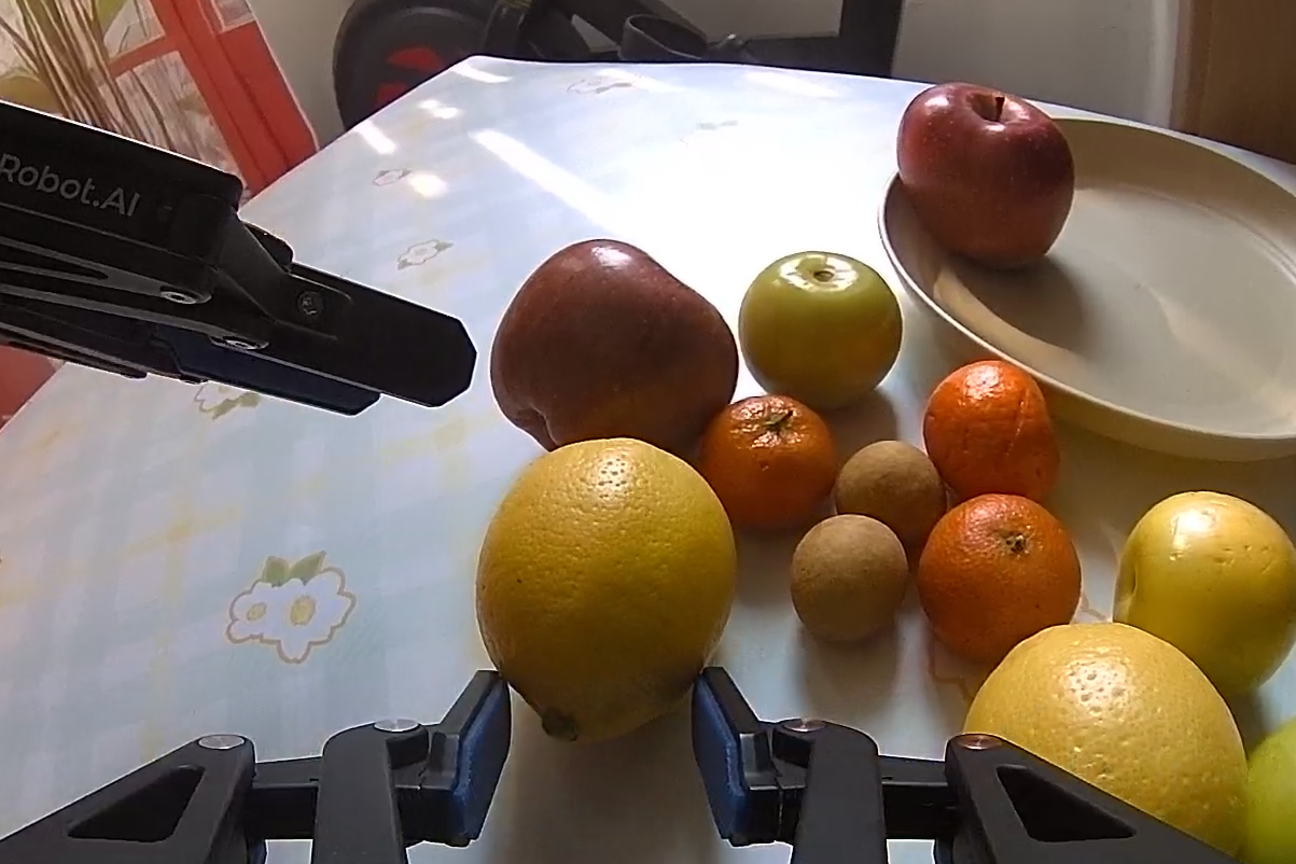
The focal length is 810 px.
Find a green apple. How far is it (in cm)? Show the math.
Location: (820, 330)
Endpoints: (744, 298), (896, 358)
Size in the image = √((896 − 744)² + (358 − 298)²) = 163 px
True size ≈ 4.6 cm
Distance = focal length × true size / size in the image = 810 × 4.6 / 163 = 22.9 cm
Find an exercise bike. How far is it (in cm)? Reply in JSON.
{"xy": [476, 18], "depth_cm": 86.8}
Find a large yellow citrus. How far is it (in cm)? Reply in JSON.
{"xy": [605, 584], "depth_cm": 12.7}
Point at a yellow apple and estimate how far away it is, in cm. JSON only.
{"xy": [1214, 573], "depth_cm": 13.1}
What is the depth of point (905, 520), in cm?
18.6
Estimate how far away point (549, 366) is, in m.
0.20
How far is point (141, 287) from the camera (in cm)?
10.6
